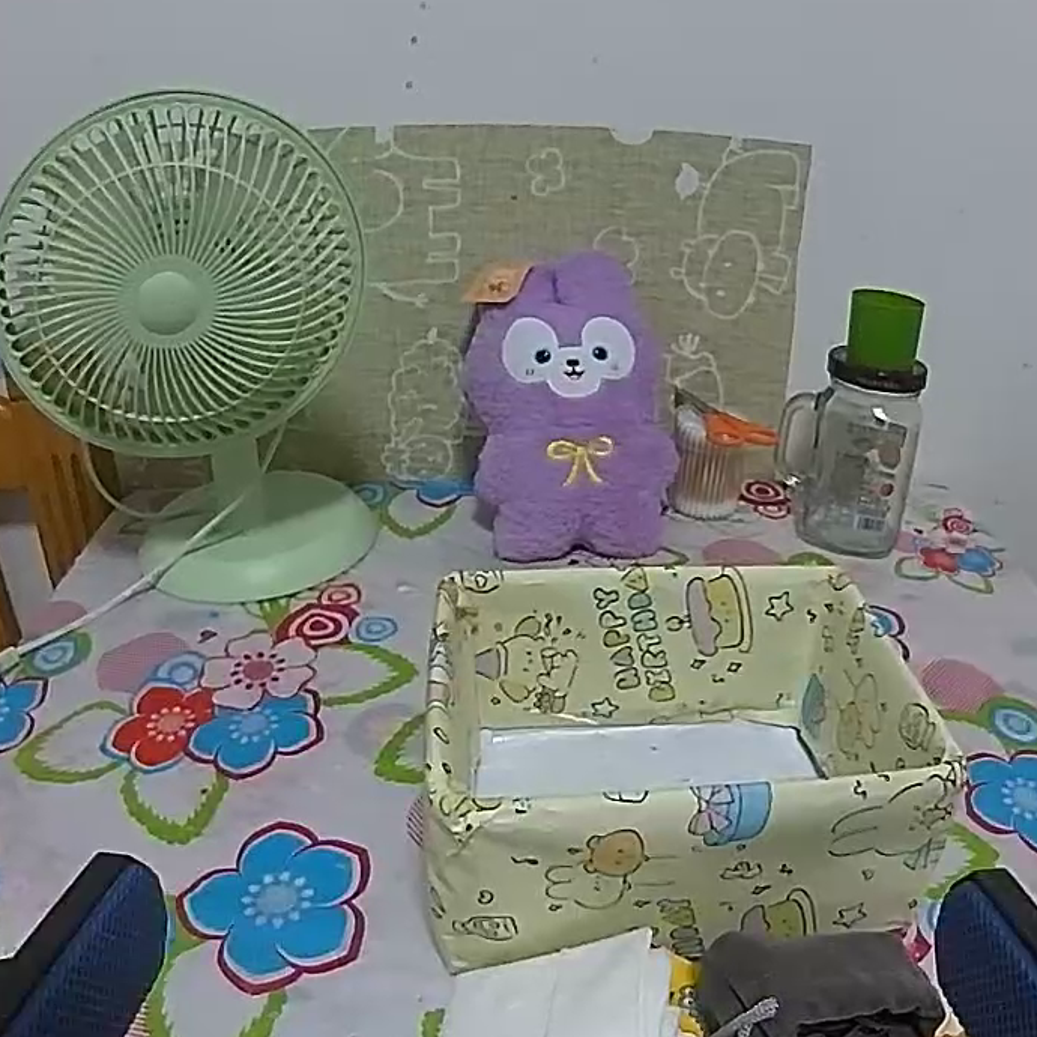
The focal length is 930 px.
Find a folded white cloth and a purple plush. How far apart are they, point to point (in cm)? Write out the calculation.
Folded white cloth: pixel (552, 1033), depth: about 27.4 cm
Purple plush: pixel (568, 411), depth: about 60.5 cm
Offset across the image: about 26.4 cm
Depth offset = 60.5 - 27.4 = 33.1 cm
Total distance = sqrt(offset across the image^2 + depth offset^2) = sqrt(26.4^2 + 33.1^2) = 42.3 cm
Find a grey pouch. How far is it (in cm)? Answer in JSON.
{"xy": [816, 997], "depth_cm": 26.5}
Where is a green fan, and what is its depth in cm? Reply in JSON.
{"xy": [178, 329], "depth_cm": 44.4}
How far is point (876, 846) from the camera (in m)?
0.320
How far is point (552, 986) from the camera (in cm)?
29.6
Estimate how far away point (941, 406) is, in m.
0.740
